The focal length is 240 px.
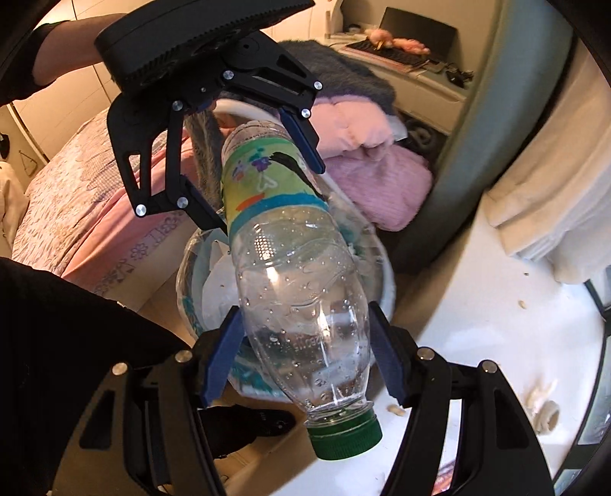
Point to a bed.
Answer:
(76, 198)

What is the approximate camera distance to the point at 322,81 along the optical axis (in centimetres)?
34.7

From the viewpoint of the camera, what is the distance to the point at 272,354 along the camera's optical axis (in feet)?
0.28

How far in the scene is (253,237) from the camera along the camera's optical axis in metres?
0.10

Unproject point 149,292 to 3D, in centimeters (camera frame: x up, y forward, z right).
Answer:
(-19.4, 95.2, -74.3)

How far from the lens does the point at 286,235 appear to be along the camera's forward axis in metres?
0.10

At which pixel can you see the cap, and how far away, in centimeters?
[345,437], 6.8 centimeters

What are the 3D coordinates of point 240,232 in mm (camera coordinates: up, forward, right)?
(9, 107, -29)

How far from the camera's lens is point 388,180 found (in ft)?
1.58

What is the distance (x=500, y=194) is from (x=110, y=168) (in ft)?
4.55

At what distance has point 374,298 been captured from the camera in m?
0.25

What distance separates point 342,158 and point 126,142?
470mm

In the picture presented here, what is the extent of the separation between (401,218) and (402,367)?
1.792ft

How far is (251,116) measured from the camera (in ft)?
0.94

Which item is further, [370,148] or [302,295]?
[370,148]

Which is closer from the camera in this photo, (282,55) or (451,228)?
(282,55)

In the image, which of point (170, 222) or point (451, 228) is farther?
point (170, 222)

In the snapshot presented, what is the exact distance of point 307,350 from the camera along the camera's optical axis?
83 millimetres

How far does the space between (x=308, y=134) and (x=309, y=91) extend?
35mm
